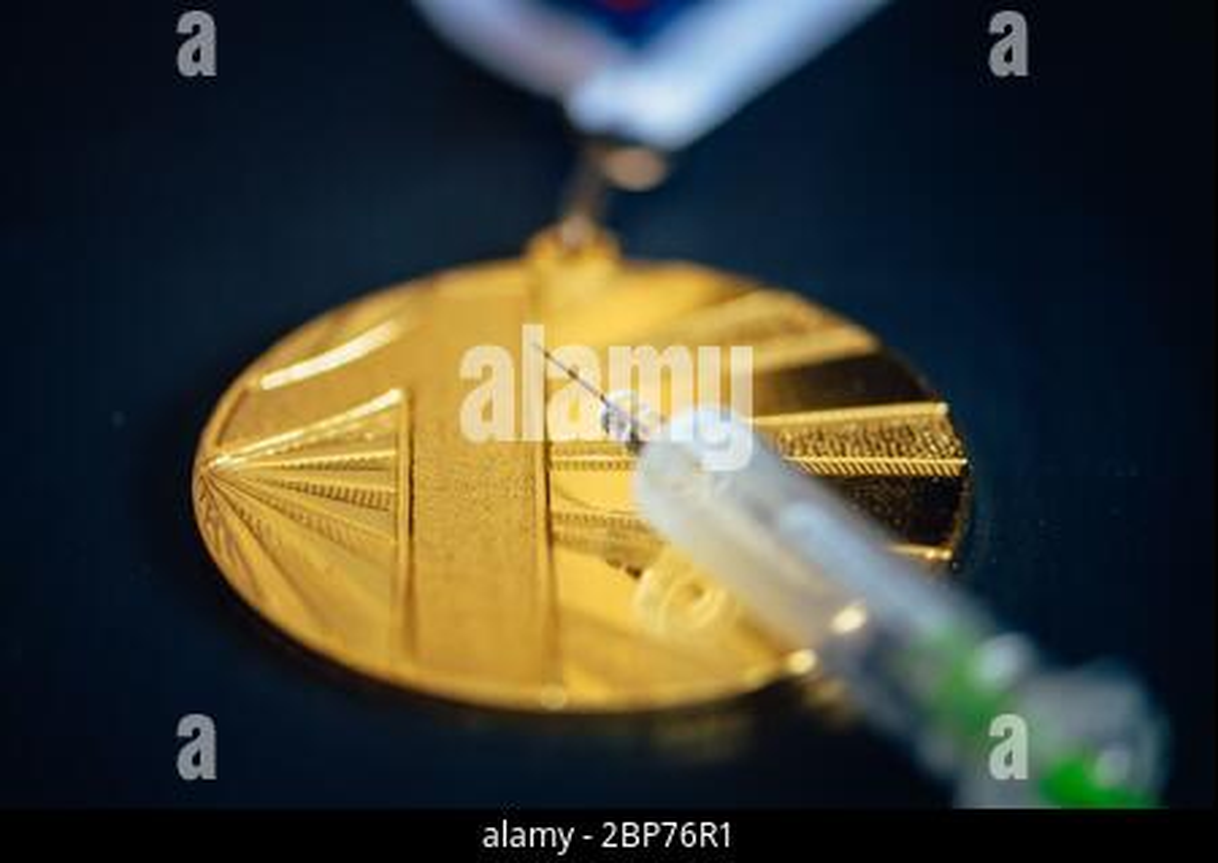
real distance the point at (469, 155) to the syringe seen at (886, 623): 2.4 in
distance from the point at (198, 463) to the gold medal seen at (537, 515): 0.9 in
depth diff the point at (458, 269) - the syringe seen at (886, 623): 1.3 in
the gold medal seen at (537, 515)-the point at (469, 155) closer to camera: The gold medal seen at (537, 515)
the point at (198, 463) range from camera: 6.3 in
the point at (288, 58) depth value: 7.7 in
